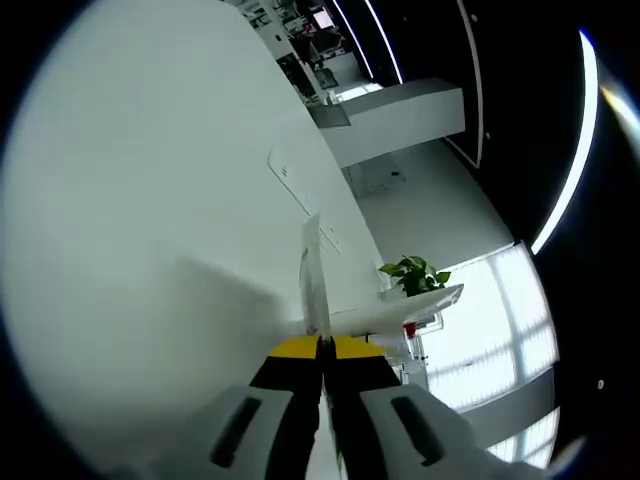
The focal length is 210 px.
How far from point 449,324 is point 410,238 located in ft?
3.955

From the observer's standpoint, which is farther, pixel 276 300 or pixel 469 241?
pixel 469 241

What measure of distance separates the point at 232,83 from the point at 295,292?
0.341 metres

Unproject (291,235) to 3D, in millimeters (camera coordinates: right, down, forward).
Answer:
(-47, -7, 304)

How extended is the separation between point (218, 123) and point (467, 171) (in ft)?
11.872

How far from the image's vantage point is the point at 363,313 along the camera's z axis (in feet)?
0.634

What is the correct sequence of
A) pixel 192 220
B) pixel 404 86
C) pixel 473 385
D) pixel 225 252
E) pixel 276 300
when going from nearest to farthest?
1. pixel 192 220
2. pixel 225 252
3. pixel 276 300
4. pixel 473 385
5. pixel 404 86

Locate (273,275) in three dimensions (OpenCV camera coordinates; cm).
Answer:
(-5.6, 3.9, 23.1)

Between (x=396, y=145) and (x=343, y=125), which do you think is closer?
(x=343, y=125)

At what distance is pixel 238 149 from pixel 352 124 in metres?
2.552

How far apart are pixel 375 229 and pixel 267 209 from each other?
2.702 m

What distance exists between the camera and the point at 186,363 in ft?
0.321

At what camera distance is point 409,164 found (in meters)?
3.150

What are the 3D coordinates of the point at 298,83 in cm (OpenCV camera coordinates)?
(-29.7, -185.4, 197.7)

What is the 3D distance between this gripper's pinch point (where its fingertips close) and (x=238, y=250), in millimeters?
110

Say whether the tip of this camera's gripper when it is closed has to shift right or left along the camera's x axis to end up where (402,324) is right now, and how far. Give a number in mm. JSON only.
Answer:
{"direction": "right", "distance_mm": 78}

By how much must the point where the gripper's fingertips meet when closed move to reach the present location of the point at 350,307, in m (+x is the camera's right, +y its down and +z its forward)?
(0.064, 0.104, 0.343)

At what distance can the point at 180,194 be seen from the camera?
0.138 m

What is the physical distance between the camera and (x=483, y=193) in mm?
2416

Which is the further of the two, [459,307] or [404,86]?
[404,86]

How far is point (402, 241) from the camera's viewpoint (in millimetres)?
2608

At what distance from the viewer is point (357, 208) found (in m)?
1.158

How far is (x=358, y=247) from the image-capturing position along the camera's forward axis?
787 mm

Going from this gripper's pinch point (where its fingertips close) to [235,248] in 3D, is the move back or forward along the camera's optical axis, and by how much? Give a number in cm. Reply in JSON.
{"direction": "forward", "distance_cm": 6.2}

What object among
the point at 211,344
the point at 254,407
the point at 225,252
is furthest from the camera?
the point at 225,252

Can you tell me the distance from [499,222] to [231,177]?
3169 millimetres

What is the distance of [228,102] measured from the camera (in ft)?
0.758
